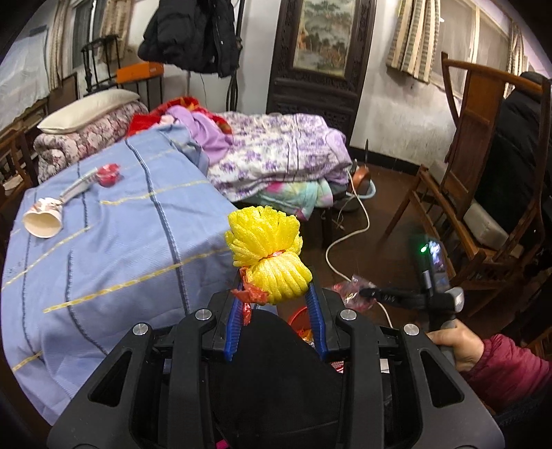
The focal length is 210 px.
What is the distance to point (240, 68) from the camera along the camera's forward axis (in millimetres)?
1271

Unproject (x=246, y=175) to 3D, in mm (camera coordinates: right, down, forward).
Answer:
(-99, -150, 685)

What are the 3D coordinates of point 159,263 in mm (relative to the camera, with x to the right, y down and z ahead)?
(-141, 51, 226)

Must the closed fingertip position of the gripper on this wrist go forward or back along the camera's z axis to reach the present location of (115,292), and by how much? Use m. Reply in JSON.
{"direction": "forward", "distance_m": 0.055}

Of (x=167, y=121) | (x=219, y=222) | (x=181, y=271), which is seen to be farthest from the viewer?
(x=167, y=121)

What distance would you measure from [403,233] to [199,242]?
116.8cm

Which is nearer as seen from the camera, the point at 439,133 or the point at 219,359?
the point at 219,359

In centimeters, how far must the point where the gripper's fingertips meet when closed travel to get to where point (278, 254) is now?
2.8

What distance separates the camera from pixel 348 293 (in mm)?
329

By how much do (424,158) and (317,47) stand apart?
4.470 feet

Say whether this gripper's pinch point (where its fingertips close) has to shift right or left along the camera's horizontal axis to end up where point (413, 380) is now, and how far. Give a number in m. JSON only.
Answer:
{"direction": "right", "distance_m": 0.041}

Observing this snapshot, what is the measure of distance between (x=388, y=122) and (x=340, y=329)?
5.986 ft

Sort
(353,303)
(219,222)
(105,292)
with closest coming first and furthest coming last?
(105,292) → (219,222) → (353,303)

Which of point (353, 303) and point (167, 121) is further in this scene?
point (167, 121)

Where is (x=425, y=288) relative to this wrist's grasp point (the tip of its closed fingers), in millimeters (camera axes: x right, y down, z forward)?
(187, 50, 79)

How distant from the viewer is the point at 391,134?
1.492 metres

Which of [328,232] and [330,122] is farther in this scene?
[330,122]

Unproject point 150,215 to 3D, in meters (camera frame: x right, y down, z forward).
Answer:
(-0.185, -0.009, 0.273)

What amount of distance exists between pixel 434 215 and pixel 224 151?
0.912 meters

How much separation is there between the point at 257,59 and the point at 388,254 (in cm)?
153.0

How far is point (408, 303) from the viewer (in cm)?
21.6

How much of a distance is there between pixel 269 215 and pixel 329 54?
4.539 ft

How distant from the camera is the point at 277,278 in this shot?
0.320 ft

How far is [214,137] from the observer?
0.722 metres

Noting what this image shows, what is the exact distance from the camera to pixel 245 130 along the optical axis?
1.022 meters

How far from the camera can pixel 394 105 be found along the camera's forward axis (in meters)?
1.320

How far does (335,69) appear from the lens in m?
1.046
